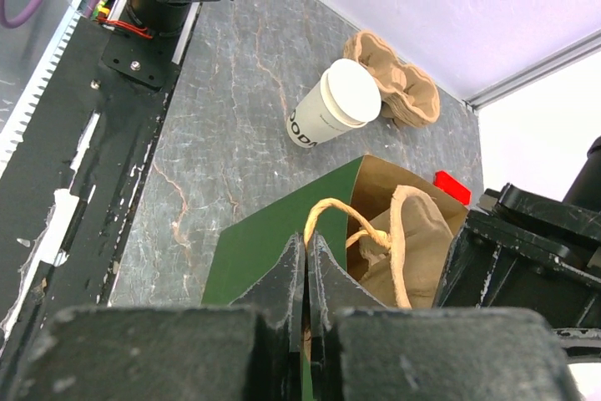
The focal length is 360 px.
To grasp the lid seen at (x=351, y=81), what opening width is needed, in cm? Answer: Looks like 8.9 centimetres.
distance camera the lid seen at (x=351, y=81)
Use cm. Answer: I'd estimate 46.8 centimetres.
